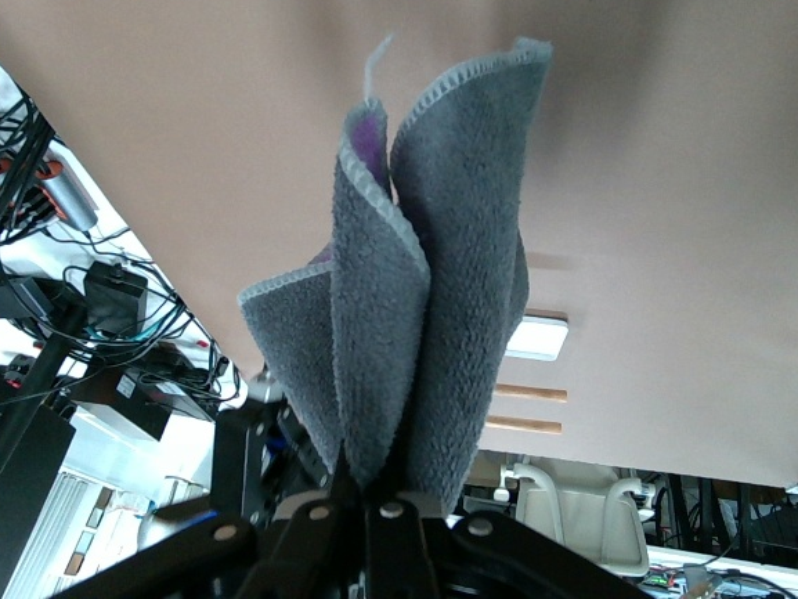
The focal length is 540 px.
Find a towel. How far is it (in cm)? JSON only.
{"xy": [404, 314], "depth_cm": 13.9}
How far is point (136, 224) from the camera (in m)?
0.663
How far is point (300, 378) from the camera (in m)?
0.165
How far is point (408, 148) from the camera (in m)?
0.148
